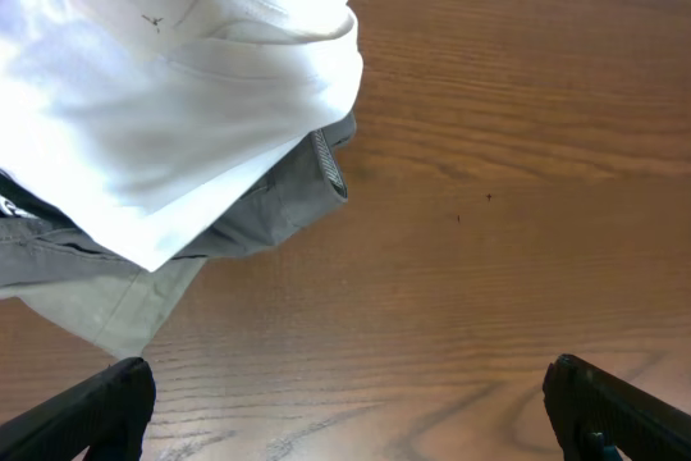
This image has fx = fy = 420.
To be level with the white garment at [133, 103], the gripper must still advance 4.8 in.
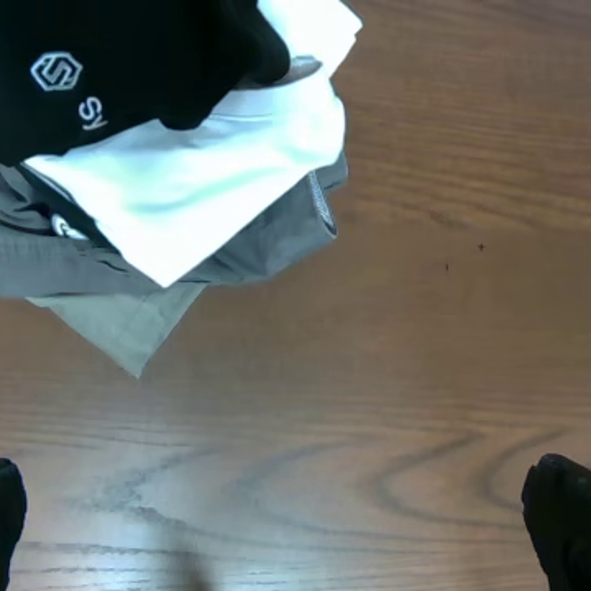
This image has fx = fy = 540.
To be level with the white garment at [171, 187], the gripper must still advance 9.6 in.
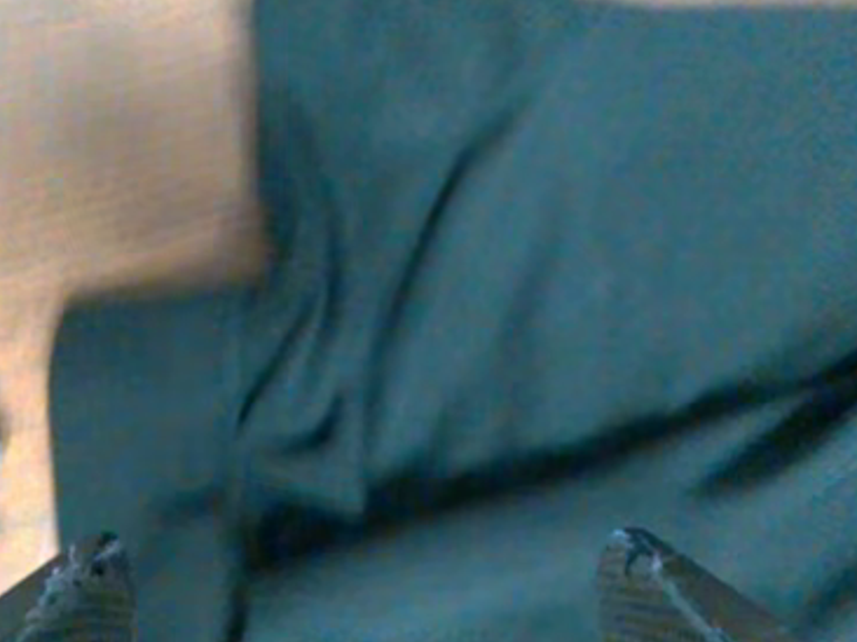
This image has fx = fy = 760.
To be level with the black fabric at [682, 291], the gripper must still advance 8.6 in.
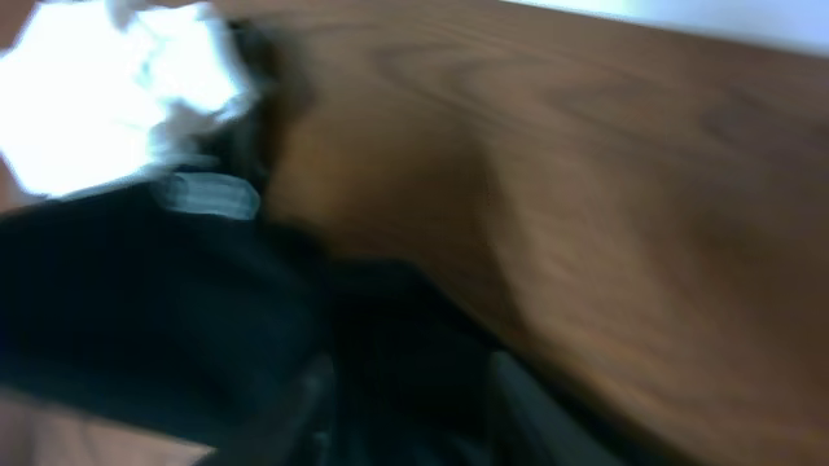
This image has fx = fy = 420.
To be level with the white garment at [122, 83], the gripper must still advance 12.4 in.
